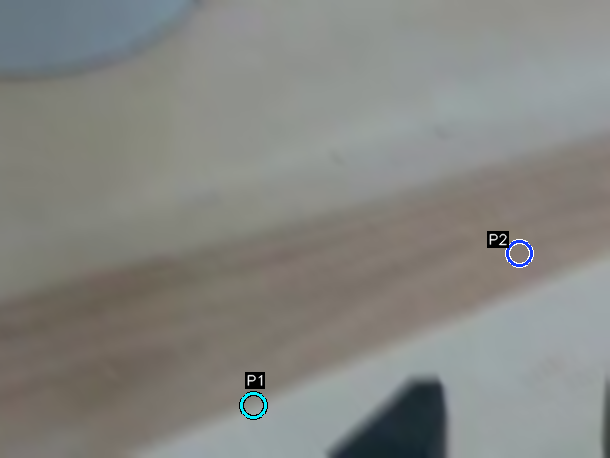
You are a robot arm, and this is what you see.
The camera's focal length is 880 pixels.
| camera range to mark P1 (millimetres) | 157 |
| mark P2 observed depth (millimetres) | 181 |
